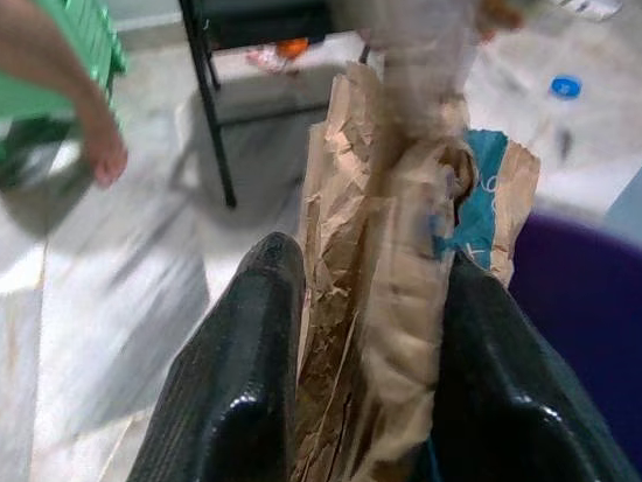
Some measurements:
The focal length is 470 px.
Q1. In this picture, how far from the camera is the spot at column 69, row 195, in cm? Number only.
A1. 104.7

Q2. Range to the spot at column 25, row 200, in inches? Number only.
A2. 41.2

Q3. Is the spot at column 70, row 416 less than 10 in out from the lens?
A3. no

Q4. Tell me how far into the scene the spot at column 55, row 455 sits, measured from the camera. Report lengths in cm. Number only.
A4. 72.5

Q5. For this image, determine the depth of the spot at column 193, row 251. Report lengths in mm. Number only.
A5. 931

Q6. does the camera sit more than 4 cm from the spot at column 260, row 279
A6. yes

